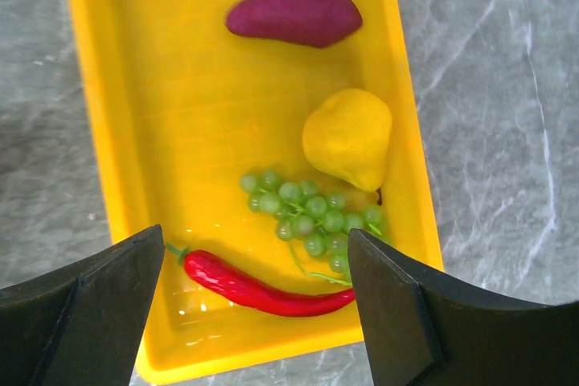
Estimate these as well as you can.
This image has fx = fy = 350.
Based on the image, is the yellow fruit at pixel [346, 128] less than 31 millimetres across? Return JSON.
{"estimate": false}
The yellow fruit at pixel [346, 128] doesn't move. Which direction in the frame, up or down, does the red chili have to travel to reach it? Return JSON.
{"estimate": "up"}
If you use the yellow fruit at pixel [346, 128] as a reference, is the red chili on the left or the right in the photo? Return JSON.
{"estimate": "left"}
With the yellow tray at pixel [202, 96] as the reference, is the yellow fruit at pixel [346, 128] to its left or right in the image? Return JSON.
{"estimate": "right"}
To place the red chili at the yellow tray at pixel [202, 96], would a person move it down or up in the picture? Return JSON.
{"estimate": "up"}
